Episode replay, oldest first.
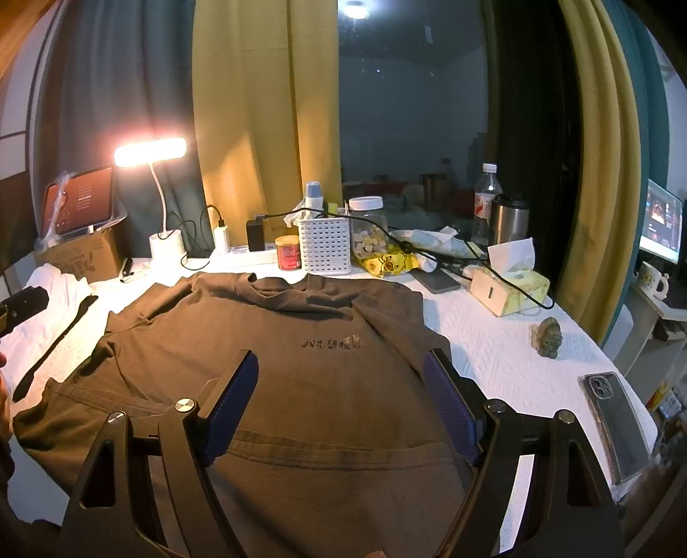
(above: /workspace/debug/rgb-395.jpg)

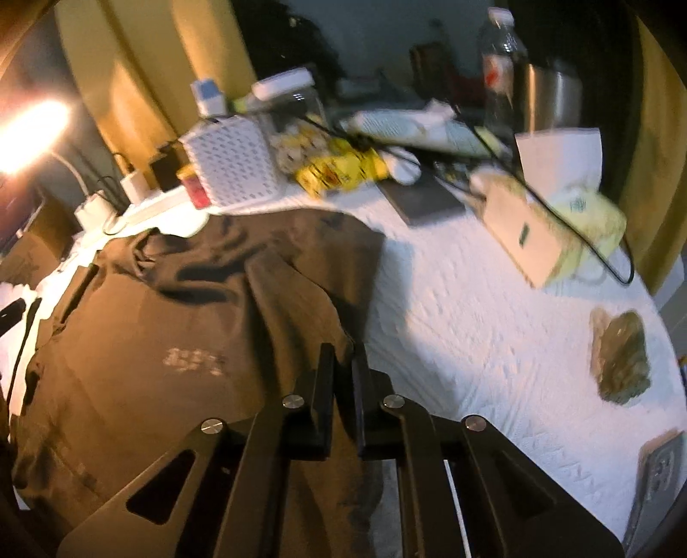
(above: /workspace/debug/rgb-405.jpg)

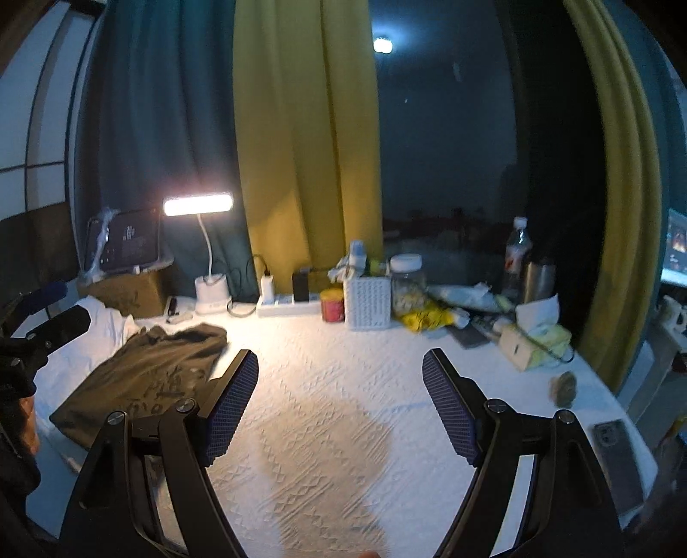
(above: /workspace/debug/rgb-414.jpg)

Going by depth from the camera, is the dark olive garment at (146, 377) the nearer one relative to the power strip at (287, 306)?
yes
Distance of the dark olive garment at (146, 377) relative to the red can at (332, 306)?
40.6 cm
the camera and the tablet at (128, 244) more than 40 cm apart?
yes
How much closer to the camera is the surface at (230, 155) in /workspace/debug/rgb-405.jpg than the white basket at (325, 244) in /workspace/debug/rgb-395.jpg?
23.0 cm
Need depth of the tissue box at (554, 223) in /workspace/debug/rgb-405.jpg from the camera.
13.9 cm
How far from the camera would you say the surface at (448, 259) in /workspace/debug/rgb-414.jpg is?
81.6 cm
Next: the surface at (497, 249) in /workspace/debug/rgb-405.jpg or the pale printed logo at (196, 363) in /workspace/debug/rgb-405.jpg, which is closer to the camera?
the pale printed logo at (196, 363) in /workspace/debug/rgb-405.jpg
